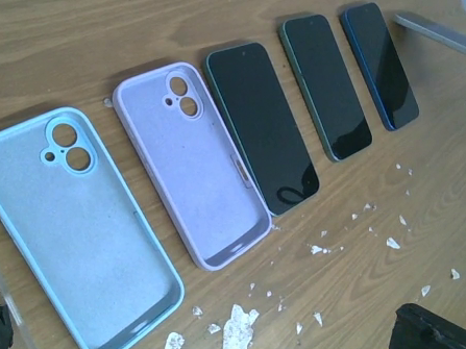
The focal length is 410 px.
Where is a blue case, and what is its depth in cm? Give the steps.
Location: (77, 225)
Edge pixels: (17, 125), (143, 334)
Size in pixels = √((143 - 17)² + (334 - 125)²) = 244 px
Actual size ≈ 15.2 cm
Depth = focal length × actual size / size in pixels = 410 × 15.2 / 244 = 25.5 cm
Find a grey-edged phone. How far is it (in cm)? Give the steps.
Location: (307, 35)
Edge pixels: (299, 18), (352, 153)
Size in pixels = √((352 - 299)² + (153 - 18)²) = 145 px
Actual size ≈ 14.5 cm
Depth = focal length × actual size / size in pixels = 410 × 14.5 / 145 = 41.0 cm
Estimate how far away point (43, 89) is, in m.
0.265
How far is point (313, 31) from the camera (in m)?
0.408
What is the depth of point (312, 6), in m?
0.432
